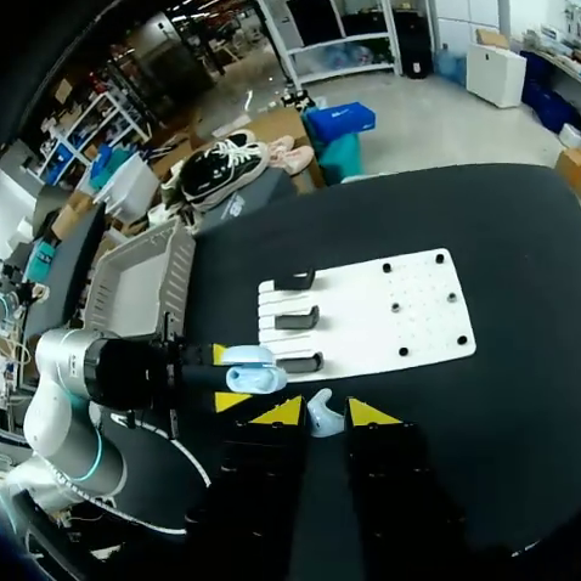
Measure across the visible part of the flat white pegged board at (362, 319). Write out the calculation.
Actual size ≈ 15.7 cm
Opposite edges: (352, 264), (373, 373)
Apparent size = √((373 − 352)² + (373 − 264)²) = 111 px
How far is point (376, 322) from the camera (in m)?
0.337
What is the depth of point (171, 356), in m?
0.216
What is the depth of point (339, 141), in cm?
114.4
